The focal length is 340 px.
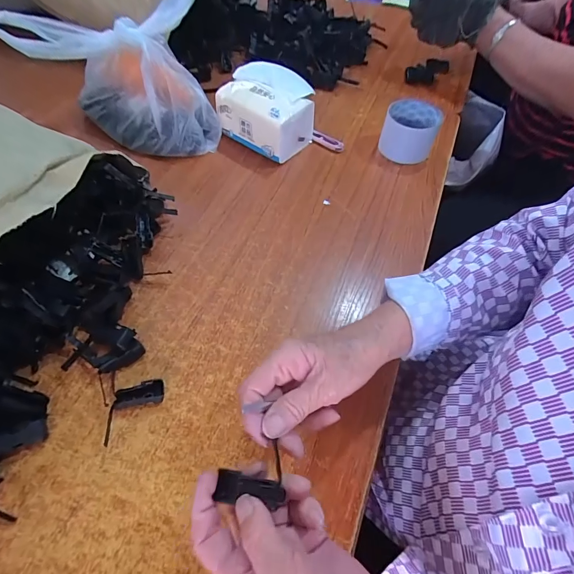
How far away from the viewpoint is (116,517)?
11.26 inches

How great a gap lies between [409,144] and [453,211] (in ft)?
0.701

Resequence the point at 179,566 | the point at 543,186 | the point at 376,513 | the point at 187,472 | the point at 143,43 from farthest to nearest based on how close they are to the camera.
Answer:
the point at 543,186 → the point at 143,43 → the point at 376,513 → the point at 187,472 → the point at 179,566

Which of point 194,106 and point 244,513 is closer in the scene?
point 244,513

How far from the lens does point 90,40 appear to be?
46.5 centimetres

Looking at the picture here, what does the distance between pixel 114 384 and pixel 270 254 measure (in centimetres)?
23.0

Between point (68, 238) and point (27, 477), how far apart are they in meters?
0.254

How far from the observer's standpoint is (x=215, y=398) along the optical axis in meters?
0.344

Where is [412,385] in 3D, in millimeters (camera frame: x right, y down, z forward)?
(152, 119, 414)

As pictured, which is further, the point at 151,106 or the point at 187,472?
the point at 151,106

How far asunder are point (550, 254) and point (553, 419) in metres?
0.163

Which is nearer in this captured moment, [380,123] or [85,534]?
[85,534]

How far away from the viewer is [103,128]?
543 millimetres

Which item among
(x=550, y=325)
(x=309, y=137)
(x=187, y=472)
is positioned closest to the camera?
(x=550, y=325)

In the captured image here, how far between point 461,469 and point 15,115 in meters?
0.593

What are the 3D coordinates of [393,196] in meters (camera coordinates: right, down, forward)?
(0.159, -0.134, 0.508)

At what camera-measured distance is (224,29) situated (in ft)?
2.242

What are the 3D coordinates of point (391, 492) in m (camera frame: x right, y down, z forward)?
(0.101, 0.199, 0.332)

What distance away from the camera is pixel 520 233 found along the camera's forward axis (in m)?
0.319

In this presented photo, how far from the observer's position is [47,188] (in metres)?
0.358

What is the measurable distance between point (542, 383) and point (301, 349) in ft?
0.509

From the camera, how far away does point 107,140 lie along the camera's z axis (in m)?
0.546

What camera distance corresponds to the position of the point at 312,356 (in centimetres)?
25.8
